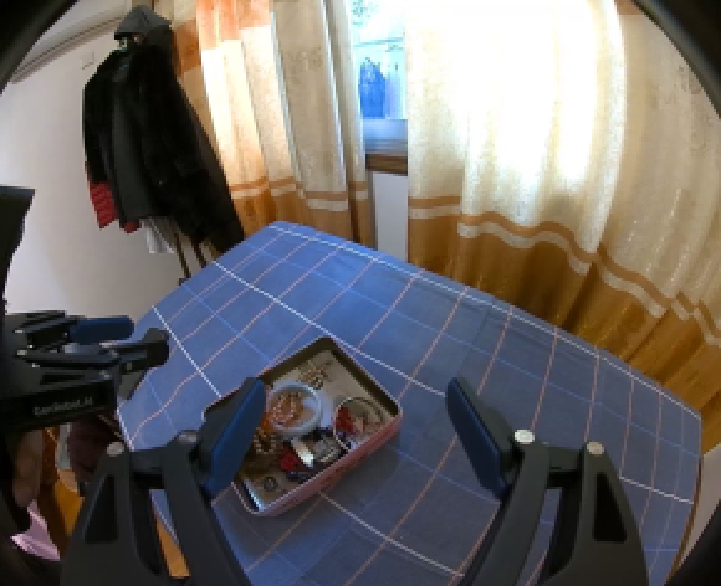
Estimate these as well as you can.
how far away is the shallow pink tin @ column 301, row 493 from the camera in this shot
233 millimeters.
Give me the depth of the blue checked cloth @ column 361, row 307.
450 millimeters, roughly.
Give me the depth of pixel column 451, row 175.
Depth: 669 millimeters.
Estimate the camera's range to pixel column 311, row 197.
That's 872 millimeters.
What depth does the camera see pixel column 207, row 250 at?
Close to 1303 millimeters.
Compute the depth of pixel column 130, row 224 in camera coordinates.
Close to 900 millimeters.
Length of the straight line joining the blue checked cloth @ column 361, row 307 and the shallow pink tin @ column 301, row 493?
The distance is about 297 millimeters.
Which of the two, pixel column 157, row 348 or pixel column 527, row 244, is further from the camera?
Pixel column 527, row 244, I'd say.
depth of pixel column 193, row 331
446 millimeters or so.
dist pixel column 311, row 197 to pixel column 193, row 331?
613 millimeters
